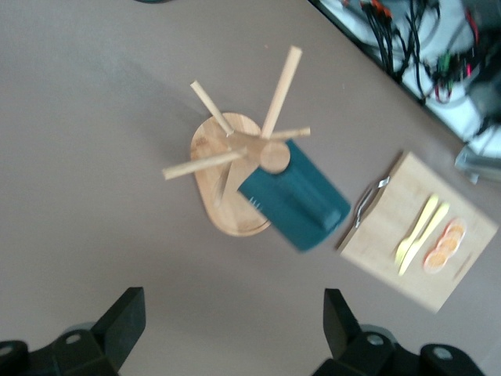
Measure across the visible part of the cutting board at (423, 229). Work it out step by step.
Real size ≈ 24.4 cm
Opposite edges: (387, 283), (452, 188)
Apparent size = √((452 - 387)² + (283 - 188)²) = 115 px
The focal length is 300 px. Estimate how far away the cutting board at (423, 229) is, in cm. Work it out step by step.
Distance = focal length · real size / apparent size = 300 · 24.4 / 115 = 63.7 cm
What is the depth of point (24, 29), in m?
0.407
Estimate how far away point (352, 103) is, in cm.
55.0
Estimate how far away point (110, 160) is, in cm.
47.3
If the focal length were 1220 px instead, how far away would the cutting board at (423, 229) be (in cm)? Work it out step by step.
Distance = focal length · real size / apparent size = 1220 · 24.4 / 115 = 258.9 cm
